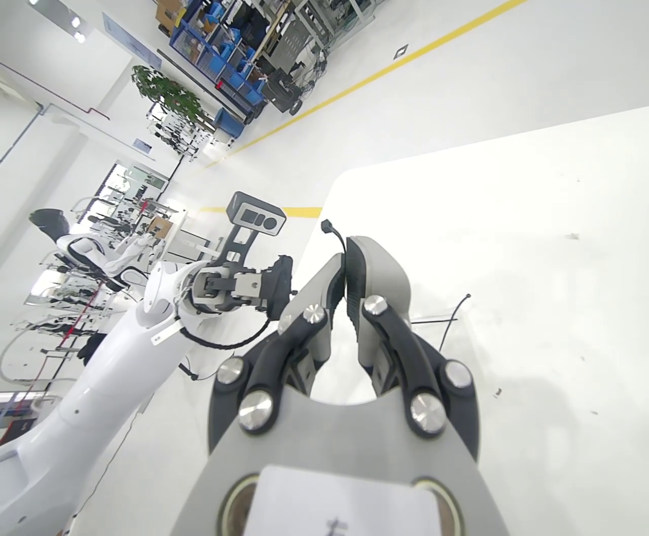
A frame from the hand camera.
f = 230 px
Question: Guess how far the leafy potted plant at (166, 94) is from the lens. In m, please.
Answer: 4.31

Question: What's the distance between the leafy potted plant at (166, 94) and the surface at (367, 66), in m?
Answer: 4.22

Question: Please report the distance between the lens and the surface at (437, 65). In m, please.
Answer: 1.71

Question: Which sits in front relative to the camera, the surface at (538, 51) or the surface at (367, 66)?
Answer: surface at (538, 51)

